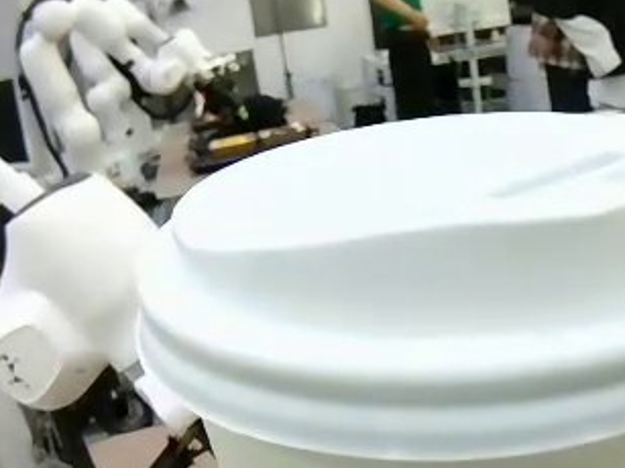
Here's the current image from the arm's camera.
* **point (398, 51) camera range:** 4.40 metres
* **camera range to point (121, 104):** 2.73 metres
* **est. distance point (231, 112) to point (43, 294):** 1.94 metres
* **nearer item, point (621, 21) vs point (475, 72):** point (621, 21)
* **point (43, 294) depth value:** 0.48 metres
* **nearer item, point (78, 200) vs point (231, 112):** point (78, 200)
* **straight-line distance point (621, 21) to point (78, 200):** 2.78 metres
